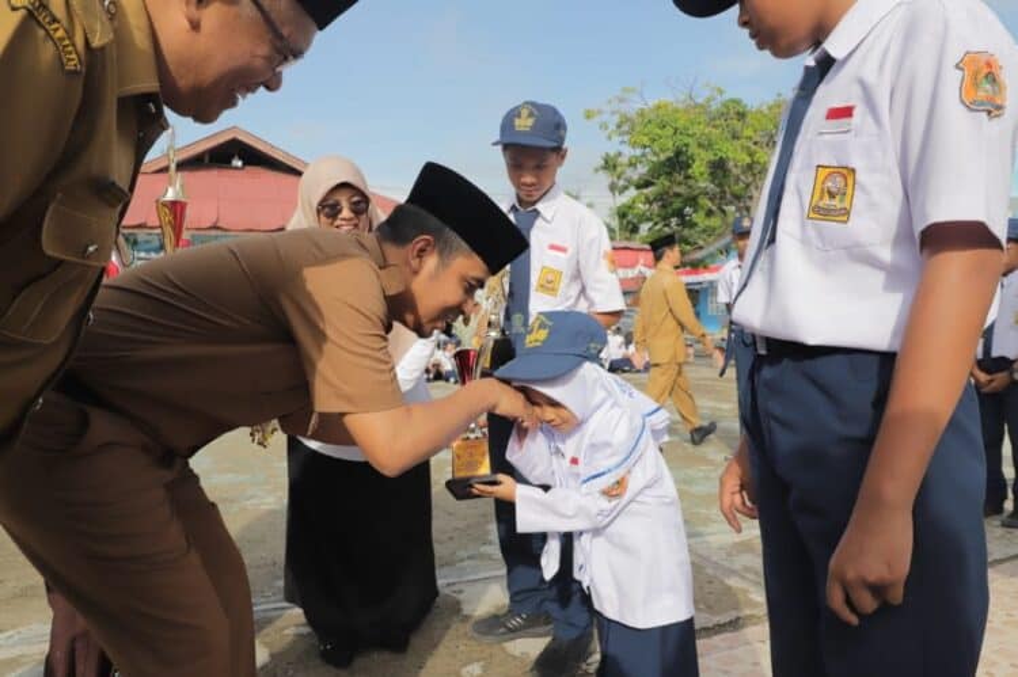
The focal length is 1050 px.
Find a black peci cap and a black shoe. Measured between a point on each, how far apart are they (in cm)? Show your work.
Black peci cap: at (468, 215), depth: about 212.5 cm
Black shoe: at (511, 627), depth: about 274.1 cm
Gap in the image plane: about 100.9 cm
Depth gap = 274.1 - 212.5 = 61.6 cm
Distance = sqrt(gap in the image plane^2 + depth gap^2) = sqrt(100.9^2 + 61.6^2) = 118.2 cm
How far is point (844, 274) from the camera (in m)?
1.517
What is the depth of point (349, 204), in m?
2.904
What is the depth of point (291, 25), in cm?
154.7
